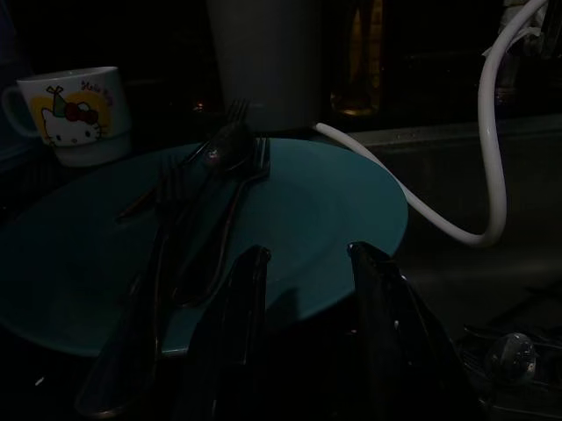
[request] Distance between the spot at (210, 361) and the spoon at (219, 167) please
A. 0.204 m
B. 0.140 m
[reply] A. 0.204 m
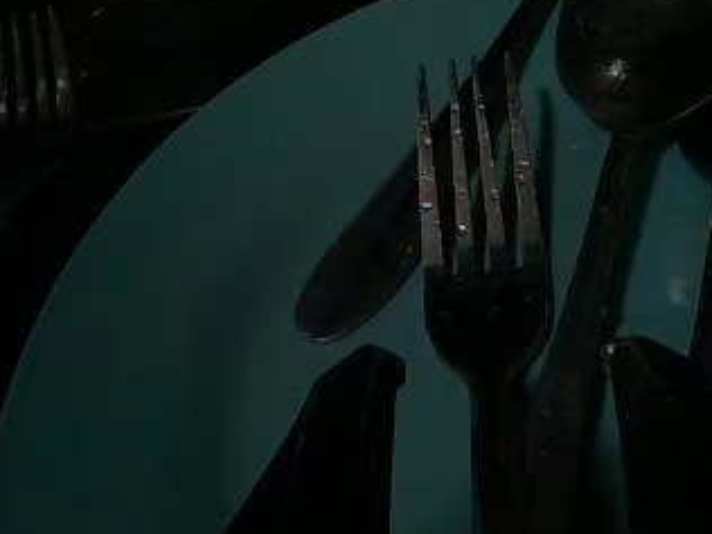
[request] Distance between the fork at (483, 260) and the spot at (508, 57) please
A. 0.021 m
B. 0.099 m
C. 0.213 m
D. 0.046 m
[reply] D. 0.046 m
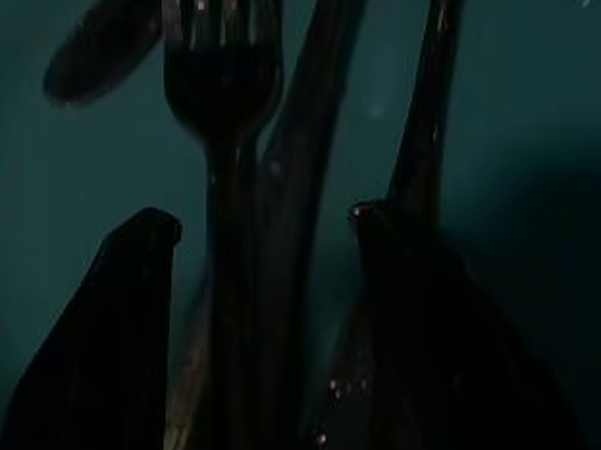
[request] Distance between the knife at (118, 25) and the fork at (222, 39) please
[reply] 0.025 m.
